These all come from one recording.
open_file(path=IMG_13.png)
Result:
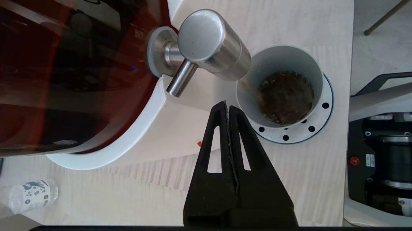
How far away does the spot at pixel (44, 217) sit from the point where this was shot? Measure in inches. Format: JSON {"value_in": 23.2}
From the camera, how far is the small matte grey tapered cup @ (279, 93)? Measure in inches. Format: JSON {"value_in": 9.7}
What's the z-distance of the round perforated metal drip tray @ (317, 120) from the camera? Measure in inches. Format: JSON {"value_in": 10.6}
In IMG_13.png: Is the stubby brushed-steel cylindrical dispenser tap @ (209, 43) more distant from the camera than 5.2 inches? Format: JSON {"value": false}
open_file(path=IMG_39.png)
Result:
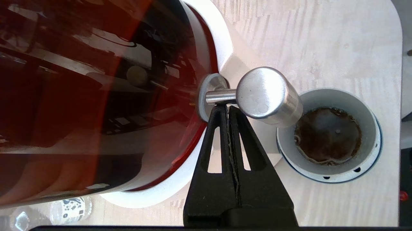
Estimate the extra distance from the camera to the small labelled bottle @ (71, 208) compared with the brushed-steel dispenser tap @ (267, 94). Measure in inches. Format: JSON {"value_in": 18.1}
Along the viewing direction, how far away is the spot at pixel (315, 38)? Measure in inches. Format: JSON {"value_in": 13.3}
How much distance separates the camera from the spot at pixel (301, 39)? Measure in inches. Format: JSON {"value_in": 13.7}
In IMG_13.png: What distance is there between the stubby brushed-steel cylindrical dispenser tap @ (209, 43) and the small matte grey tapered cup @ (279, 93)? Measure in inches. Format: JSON {"value_in": 6.9}
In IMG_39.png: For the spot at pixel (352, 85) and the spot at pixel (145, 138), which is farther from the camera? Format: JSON {"value": "spot at pixel (352, 85)"}
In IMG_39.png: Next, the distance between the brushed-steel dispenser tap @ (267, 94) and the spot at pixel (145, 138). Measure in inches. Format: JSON {"value_in": 2.8}
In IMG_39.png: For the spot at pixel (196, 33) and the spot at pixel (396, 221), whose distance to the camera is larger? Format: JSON {"value": "spot at pixel (396, 221)"}
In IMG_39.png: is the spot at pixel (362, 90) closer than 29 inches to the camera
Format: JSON {"value": true}
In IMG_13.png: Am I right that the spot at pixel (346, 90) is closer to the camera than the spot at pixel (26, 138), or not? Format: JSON {"value": false}
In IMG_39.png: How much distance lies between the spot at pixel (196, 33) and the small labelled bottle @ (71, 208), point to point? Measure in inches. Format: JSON {"value_in": 24.4}
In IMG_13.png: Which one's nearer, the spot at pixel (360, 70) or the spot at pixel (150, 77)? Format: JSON {"value": "spot at pixel (150, 77)"}
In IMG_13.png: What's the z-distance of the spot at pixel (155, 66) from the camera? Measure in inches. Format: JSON {"value_in": 5.3}
